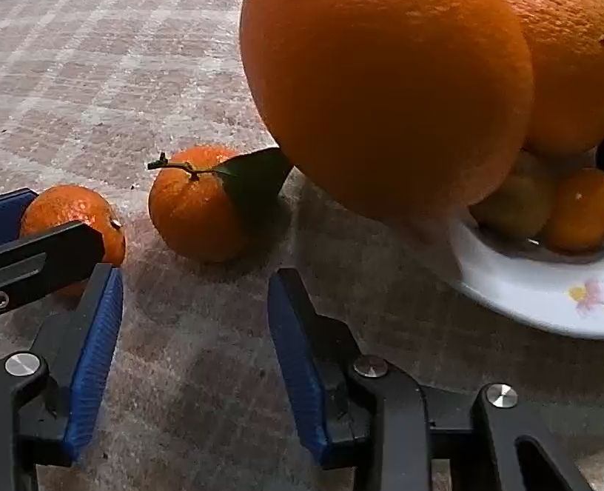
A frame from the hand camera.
Question: Between point column 556, row 234 and point column 362, row 58, how far is it?
a. 9.2 cm
b. 20.1 cm
Answer: a.

Question: Between point column 253, row 278 and point column 261, row 382, how far is it?
a. 3.5 cm
b. 8.8 cm
c. 13.8 cm
d. 5.6 cm
Answer: a.

Question: Between point column 250, row 426 and point column 268, row 410, how far is it?
Answer: 0.7 cm

Question: From this vantage point, how far off is point column 250, row 426?
a. 12.7 cm
b. 5.8 cm
Answer: a.

